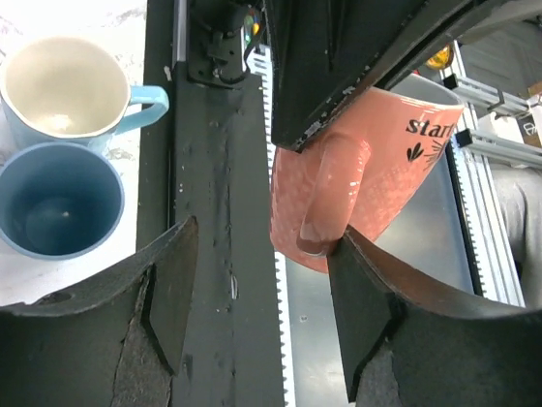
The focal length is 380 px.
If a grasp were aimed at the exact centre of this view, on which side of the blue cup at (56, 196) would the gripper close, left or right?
right
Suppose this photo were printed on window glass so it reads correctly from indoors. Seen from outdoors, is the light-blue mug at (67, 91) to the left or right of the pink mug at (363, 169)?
right
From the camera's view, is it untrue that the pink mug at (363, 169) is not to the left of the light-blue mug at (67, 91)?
no
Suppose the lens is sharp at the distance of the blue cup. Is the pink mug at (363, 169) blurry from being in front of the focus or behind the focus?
in front of the focus
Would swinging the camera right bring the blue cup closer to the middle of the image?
no
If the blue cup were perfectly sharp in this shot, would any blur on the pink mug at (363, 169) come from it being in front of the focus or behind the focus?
in front of the focus
